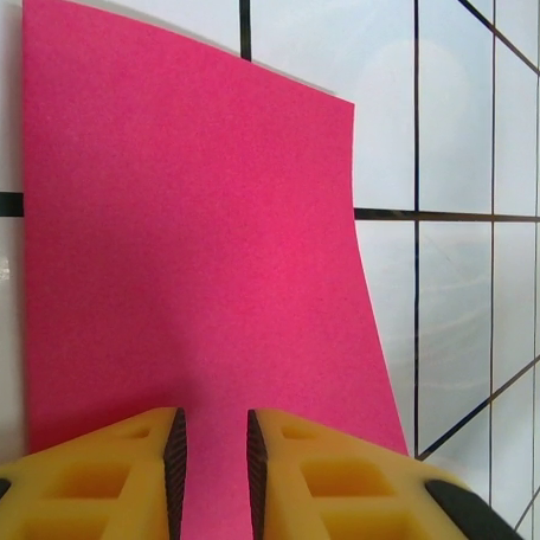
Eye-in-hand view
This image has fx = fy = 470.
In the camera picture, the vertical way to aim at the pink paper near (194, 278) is up.
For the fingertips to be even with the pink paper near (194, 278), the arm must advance 2.0 cm.
